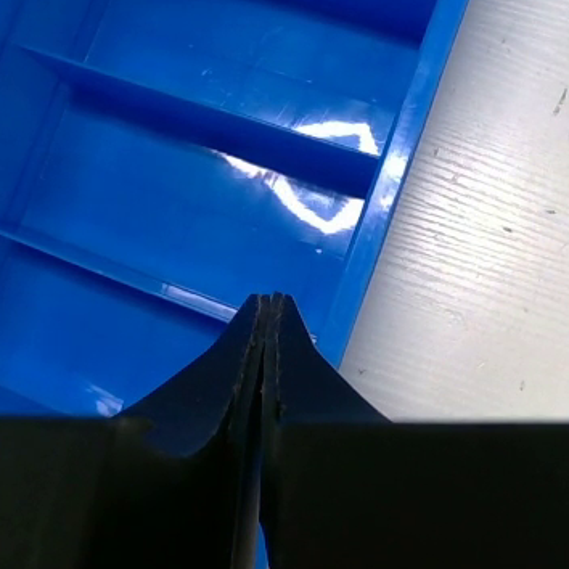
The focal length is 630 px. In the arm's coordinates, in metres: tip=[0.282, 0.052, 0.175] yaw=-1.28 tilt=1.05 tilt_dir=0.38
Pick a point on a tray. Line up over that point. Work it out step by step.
Tray: pixel (426, 85)
Where the gripper would land: (331, 326)
Offset right in the image ≈ 0.043 m
Offset up in the image ≈ 0.086 m
Image right, in the arm's axes = (cos(yaw), sin(yaw)) = (cos(-1.28), sin(-1.28)) = (0.287, -0.958)
Image up, in the arm's axes = (-sin(yaw), cos(yaw)) = (0.958, 0.287)
Move = offset right × image right + offset up × image up = 0.043 × (0.287, -0.958) + 0.086 × (0.958, 0.287) = (0.095, -0.017) m
New position = tip + move = (0.282, 0.052) + (0.095, -0.017) = (0.377, 0.035) m
Distance to move = √(0.095² + (-0.017)²) = 0.097 m
Lined up before the move (within 0.02 m)? 0.097 ≥ 0.02, so no
